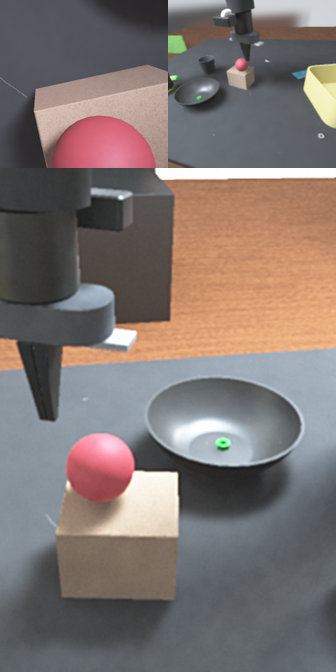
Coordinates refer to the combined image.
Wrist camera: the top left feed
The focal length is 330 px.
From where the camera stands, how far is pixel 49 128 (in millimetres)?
194

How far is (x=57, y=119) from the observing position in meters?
0.194

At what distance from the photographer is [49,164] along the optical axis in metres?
0.198

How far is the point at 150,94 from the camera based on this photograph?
0.198m

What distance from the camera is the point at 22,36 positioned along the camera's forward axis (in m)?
0.252

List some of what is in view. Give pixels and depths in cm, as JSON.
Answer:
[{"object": "box", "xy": [142, 108], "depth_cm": 19.9}, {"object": "ball", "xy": [103, 165], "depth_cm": 14.8}]

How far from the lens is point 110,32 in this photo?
26.1cm

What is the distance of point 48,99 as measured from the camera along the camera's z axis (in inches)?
8.52
